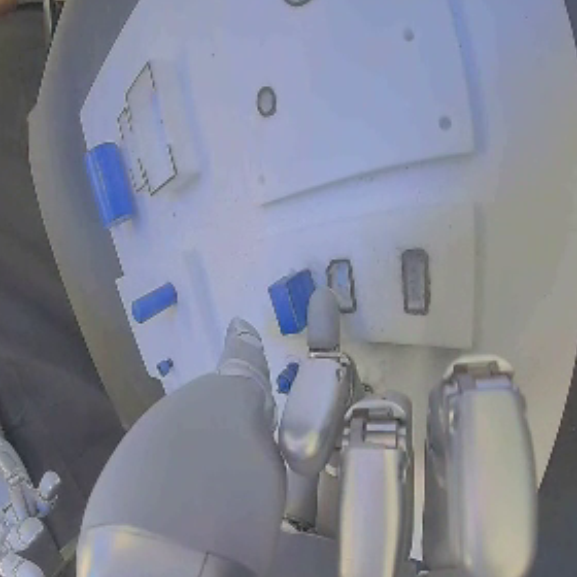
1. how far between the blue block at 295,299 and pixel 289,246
30 mm
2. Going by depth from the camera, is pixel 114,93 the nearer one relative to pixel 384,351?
Nope
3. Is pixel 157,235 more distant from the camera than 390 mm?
Nope
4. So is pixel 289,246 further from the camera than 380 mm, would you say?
Nope
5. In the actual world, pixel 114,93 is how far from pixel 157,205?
103 mm
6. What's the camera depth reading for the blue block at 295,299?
139 mm
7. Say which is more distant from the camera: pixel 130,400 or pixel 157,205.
Pixel 130,400
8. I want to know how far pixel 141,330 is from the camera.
285 mm
